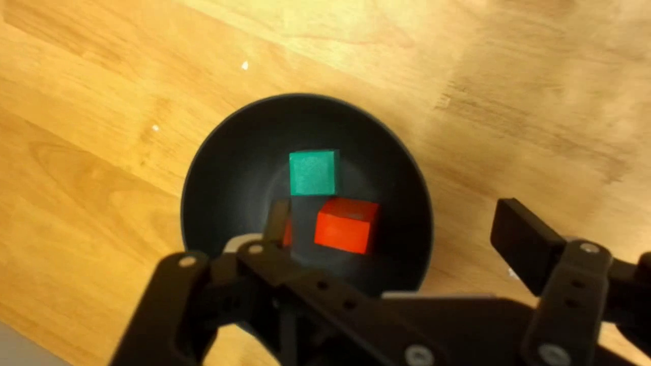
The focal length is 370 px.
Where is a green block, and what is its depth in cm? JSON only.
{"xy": [313, 174], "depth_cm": 27.2}
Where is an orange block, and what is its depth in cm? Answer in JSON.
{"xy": [344, 232], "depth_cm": 25.6}
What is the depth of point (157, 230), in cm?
34.7
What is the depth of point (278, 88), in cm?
30.4
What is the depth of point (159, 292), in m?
0.093
